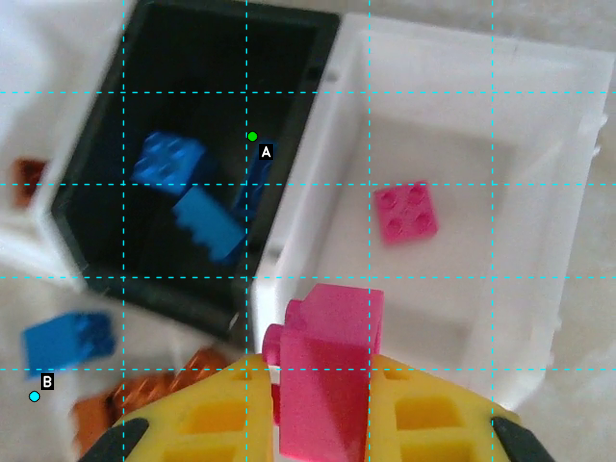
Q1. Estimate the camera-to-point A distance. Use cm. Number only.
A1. 26.7

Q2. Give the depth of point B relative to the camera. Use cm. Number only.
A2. 26.5

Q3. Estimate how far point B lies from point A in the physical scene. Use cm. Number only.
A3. 24.0

